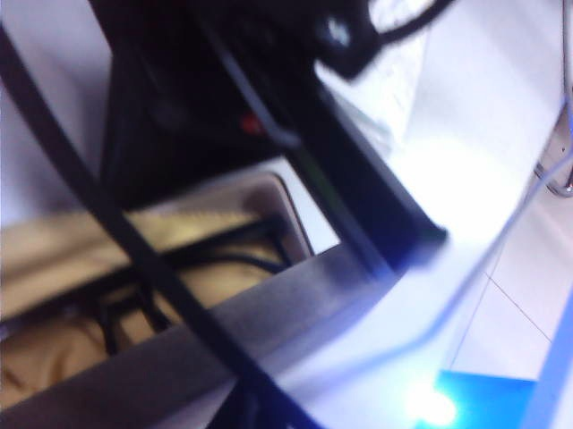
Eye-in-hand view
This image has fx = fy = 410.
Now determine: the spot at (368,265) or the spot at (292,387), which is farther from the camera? the spot at (292,387)
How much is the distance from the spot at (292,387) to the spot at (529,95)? 0.267 meters
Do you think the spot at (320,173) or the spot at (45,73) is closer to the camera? the spot at (320,173)
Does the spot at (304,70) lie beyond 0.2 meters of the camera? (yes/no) no
